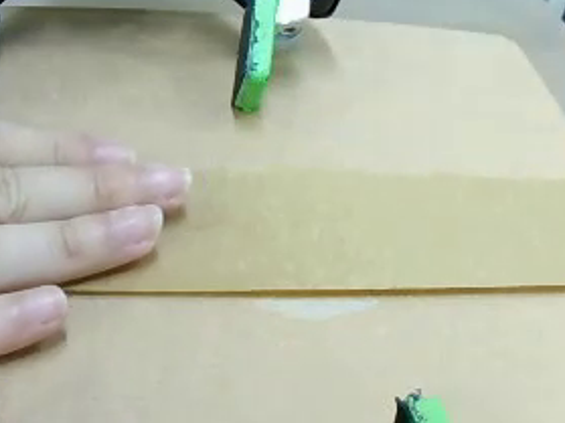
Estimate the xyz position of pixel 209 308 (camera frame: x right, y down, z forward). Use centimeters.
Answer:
(-1.7, 2.3, 17.6)

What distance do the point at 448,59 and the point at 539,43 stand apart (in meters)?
0.302

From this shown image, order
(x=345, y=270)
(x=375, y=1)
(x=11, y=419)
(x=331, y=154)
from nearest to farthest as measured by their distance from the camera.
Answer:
(x=11, y=419), (x=345, y=270), (x=331, y=154), (x=375, y=1)

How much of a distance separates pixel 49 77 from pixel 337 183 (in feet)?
0.332

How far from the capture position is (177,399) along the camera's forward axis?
0.156 meters

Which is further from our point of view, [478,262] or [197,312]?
[478,262]

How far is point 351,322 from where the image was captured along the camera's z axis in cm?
18.0

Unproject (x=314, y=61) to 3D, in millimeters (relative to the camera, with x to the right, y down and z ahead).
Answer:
(13, -54, 264)

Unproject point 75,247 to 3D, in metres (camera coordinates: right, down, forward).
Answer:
(-0.048, 0.009, 0.167)

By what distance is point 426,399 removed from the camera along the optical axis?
140 millimetres

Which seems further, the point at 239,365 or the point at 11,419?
the point at 239,365

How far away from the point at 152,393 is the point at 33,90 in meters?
0.119

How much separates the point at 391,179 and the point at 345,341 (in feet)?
0.212

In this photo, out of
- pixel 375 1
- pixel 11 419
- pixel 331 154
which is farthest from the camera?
pixel 375 1

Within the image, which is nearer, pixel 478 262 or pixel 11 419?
pixel 11 419

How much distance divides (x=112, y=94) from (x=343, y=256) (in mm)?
94

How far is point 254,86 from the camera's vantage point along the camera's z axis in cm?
22.6

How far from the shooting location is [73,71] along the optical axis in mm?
238

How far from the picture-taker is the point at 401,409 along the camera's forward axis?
0.140 metres

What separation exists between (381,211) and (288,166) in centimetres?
3.1

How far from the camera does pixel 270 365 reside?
168mm

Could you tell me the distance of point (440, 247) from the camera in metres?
0.204

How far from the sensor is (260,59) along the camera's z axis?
8.82 inches
